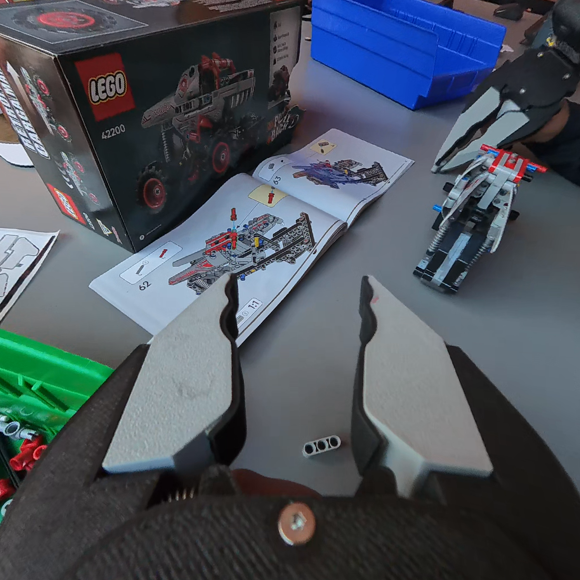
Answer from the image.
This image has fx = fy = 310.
Which is nearer in depth, the spot at (80, 461) or the spot at (465, 349)?
The spot at (80, 461) is nearer.
What is the depth value of the spot at (490, 370)? Report lengths in metres.
I'd say 0.233 m.
What's the range from the camera to the spot at (79, 289)? Report lengths in metres.
0.250 m from the camera.
